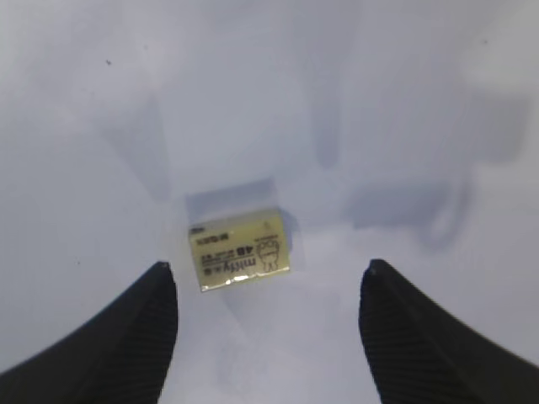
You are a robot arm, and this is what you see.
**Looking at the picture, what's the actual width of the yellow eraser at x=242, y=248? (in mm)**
22 millimeters.

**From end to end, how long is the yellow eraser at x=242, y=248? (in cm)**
3 centimeters.

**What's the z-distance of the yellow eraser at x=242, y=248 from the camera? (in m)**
0.14 meters.

